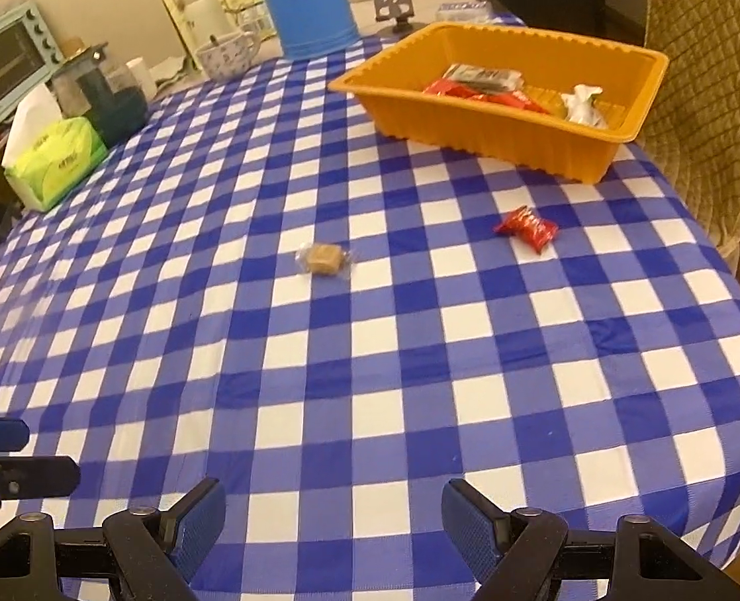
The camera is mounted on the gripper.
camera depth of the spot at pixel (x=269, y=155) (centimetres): 50.1
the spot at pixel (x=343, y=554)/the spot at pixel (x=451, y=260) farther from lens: spot at pixel (x=451, y=260)
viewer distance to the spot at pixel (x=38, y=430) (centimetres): 31.2
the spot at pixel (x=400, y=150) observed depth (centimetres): 45.2
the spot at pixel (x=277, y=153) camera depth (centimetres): 50.2
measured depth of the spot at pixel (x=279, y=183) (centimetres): 45.7
